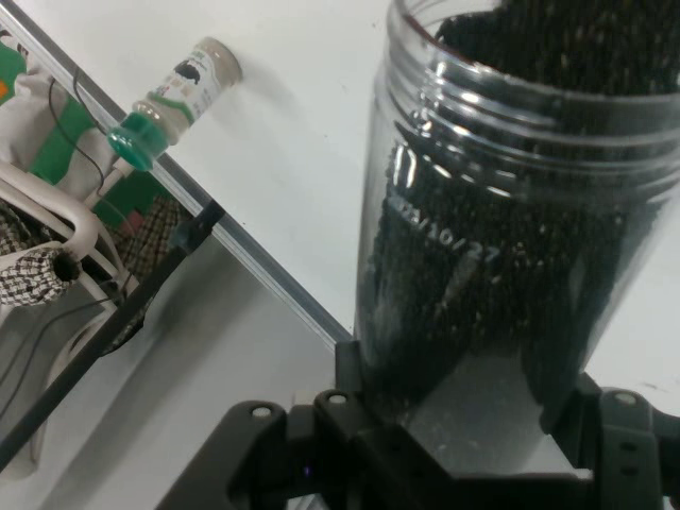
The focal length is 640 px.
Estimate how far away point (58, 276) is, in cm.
142.1
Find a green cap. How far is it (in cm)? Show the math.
Position in the image: (138, 140)
Edges: (123, 159), (152, 121)
Apparent size = √((152 − 123)² + (159 − 121)²) = 48 px
Real size ≈ 3.4 cm
Depth = focal length × real size ÷ apparent size = 640 × 3.4 ÷ 48 = 45.3 cm
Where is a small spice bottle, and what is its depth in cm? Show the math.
Position in the image: (159, 119)
Edges: (122, 156), (228, 50)
Apparent size = √((228 − 122)² + (156 − 50)²) = 150 px
Real size ≈ 10.8 cm
Depth = focal length × real size ÷ apparent size = 640 × 10.8 ÷ 150 = 46.1 cm
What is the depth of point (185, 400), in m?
1.609
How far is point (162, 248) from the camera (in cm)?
203.0
